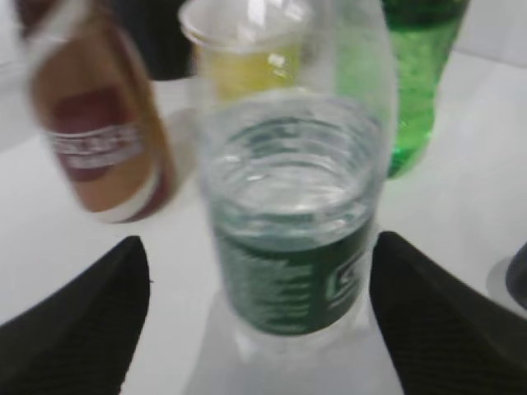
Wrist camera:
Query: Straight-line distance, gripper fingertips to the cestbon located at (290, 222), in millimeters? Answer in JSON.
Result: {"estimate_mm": 23}
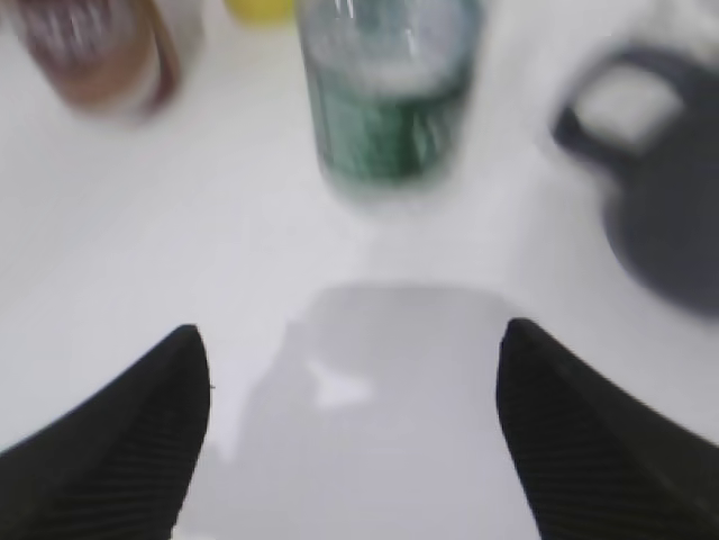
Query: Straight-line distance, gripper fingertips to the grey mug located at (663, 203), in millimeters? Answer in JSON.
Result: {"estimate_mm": 120}
